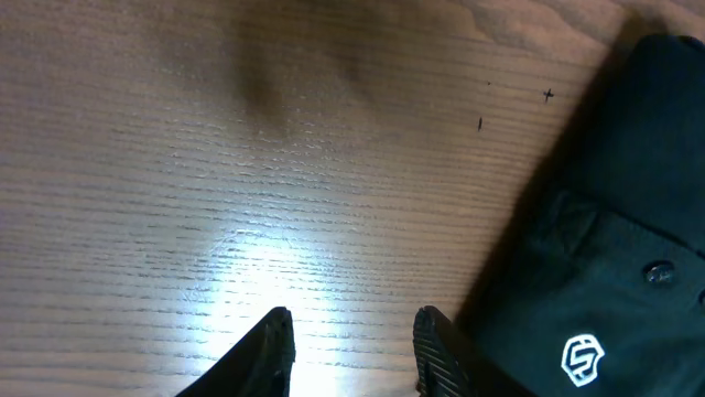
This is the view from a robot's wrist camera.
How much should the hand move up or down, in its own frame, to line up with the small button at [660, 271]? Down 22 millimetres
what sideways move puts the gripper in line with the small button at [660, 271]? Right 130 millimetres
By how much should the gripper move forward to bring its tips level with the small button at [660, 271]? 51 millimetres
